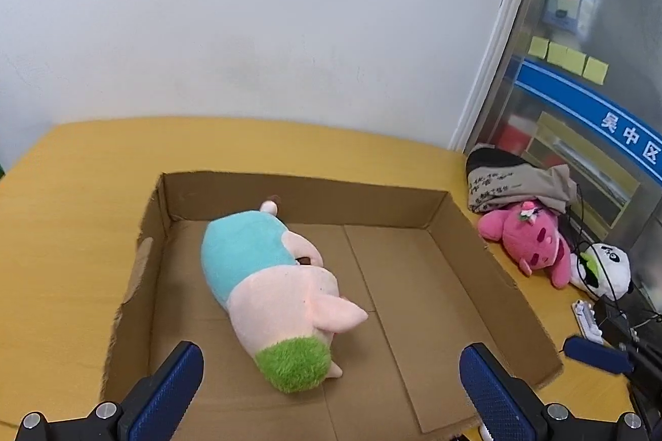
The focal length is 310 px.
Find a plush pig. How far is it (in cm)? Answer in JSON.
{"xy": [284, 305], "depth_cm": 23.9}
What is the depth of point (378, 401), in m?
0.284
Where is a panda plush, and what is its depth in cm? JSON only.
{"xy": [595, 266], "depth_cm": 51.6}
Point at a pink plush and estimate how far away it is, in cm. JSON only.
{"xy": [526, 227], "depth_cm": 50.7}
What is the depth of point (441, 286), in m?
0.438
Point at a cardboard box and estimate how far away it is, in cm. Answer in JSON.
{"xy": [405, 252], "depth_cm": 47.6}
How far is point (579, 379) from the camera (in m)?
0.355
